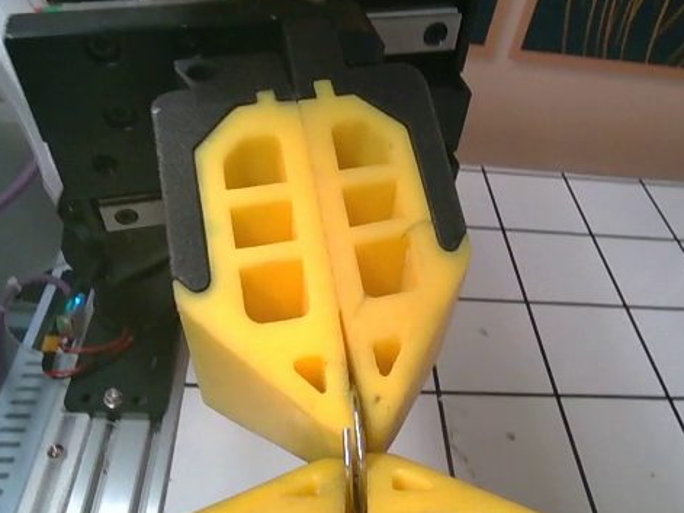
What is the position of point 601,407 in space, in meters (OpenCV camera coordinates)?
(0.212, 0.123, 0.462)

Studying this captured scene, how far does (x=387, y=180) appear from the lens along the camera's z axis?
0.337 feet

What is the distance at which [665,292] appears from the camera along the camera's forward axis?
1.858 feet

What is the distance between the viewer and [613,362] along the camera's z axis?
0.496 meters

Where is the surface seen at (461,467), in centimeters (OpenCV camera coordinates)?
(8.7, 15.3, 41.2)

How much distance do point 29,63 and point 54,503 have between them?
0.343 metres

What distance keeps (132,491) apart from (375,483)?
1.152ft

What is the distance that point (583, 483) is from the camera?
16.29 inches

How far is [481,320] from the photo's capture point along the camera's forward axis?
20.18 inches

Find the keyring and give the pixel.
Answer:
(350, 451)

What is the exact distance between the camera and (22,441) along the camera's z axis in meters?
0.388

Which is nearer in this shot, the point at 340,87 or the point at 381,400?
the point at 381,400

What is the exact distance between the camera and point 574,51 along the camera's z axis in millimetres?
662

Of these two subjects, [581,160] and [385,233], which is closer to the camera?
[385,233]

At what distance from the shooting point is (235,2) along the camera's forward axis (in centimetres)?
12.2

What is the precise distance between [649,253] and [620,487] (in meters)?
0.285

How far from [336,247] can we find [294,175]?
1.5cm

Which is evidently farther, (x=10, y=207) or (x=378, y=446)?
(x=10, y=207)
